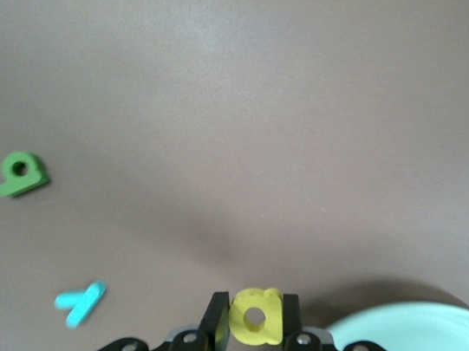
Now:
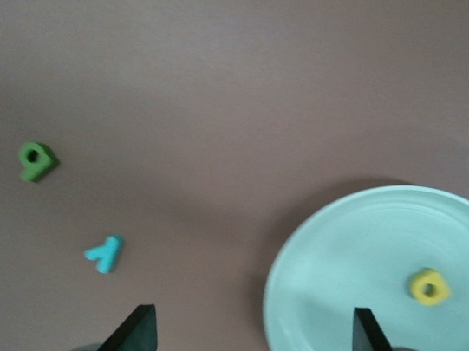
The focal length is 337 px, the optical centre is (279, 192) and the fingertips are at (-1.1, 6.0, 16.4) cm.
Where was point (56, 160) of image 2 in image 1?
[47, 178]
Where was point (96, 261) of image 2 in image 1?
[65, 311]
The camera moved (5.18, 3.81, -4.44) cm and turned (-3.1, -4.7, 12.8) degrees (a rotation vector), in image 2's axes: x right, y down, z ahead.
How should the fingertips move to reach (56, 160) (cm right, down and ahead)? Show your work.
In image 1: (47, 178)
Lens distortion: small
Without the rotation = (47, 178) rotated by (3.1, 4.7, -12.8) degrees = (86, 207)
Disparity in y = 207 - 160 = 47 px
Pixels from centre = 207 - 192 = 15 px
Depth = (focal length × move down - pixels from centre × move ahead) / disparity = (337 × 3.81 - 15 × (-4.44)) / 47 = (1283.97 - (-66.6)) / 47 = 1350.57 / 47 = 28.7 cm
Right of the camera ≈ -19.2 cm
Down from the camera ≈ -2.8 cm
From the fingertips = (right, down, depth) - fingertips = (-19.2, -2.8, 28.7) - (-1.1, 6.0, 16.4) = (-18.1, -8.8, 12.3) cm
Would the fingertips close on that exact spot? no
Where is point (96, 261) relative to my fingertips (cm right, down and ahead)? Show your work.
In image 1: (65, 311)
Lens distortion: small
Without the rotation = (65, 311) rotated by (3.1, 4.7, -12.8) degrees = (133, 325)
Disparity in y = 325 - 261 = 64 px
Pixels from centre = 325 - 192 = 133 px
Depth = (focal length × move down - pixels from centre × move ahead) / disparity = (337 × 3.81 - 133 × (-4.44)) / 64 = (1283.97 - (-590.52)) / 64 = 1874.49 / 64 = 29.3 cm
Right of the camera = (x - centre x) × depth / focal length = (96 - 279) × 29.3 / 337 = -15.9 cm
Down from the camera = (y - centre y) × depth / focal length = (261 - 192) × 29.3 / 337 = 6.0 cm
From the fingertips = (right, down, depth) - fingertips = (-15.9, 6.0, 29.3) - (-1.1, 6.0, 16.4) = (-14.8, 0.0, 12.9) cm
Would the fingertips close on that exact spot? no
